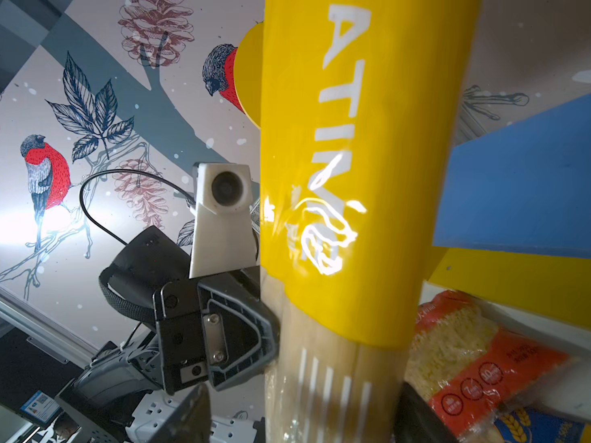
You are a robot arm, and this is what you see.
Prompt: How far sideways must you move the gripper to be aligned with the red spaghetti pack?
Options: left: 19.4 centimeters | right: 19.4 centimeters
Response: right: 19.4 centimeters

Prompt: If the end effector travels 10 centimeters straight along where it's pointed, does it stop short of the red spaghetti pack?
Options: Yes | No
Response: Yes

